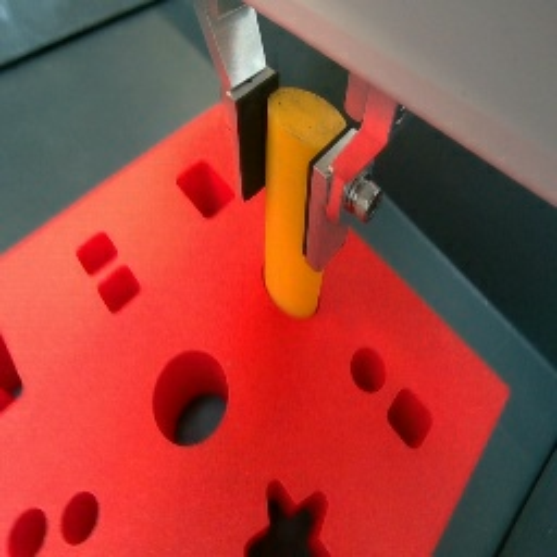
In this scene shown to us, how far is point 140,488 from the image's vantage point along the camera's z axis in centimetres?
14.6

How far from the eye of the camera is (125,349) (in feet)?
0.560

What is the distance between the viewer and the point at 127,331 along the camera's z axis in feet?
0.573

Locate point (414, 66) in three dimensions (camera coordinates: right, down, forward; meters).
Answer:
(0.026, -0.030, 0.063)

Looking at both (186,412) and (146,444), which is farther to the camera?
(186,412)

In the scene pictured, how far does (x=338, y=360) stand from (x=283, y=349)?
0.092ft

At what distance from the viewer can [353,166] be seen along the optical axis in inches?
4.07

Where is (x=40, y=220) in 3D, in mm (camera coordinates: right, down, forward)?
(-182, -34, 264)

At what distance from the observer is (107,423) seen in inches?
6.14

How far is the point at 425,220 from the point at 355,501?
182mm

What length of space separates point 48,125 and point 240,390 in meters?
0.279

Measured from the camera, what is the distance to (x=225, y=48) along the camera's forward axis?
119mm

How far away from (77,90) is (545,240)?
0.399 meters

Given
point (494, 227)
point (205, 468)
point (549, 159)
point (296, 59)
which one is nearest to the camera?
point (549, 159)

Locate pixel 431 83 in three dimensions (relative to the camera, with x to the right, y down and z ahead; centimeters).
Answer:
(2.9, -2.7, 6.2)

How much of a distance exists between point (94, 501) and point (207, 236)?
0.374ft

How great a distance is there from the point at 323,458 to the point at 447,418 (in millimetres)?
63

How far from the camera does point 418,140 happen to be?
253 millimetres

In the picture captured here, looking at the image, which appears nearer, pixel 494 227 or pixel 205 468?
pixel 205 468

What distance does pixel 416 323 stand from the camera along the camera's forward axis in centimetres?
18.3

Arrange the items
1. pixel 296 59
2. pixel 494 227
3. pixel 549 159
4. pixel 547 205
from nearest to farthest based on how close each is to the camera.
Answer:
pixel 549 159 < pixel 547 205 < pixel 494 227 < pixel 296 59

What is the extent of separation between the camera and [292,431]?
0.158m

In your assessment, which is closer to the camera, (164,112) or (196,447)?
(196,447)
